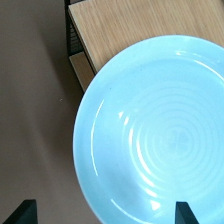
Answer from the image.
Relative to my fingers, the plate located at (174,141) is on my right.
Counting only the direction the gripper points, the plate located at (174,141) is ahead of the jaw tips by 0.05 m.
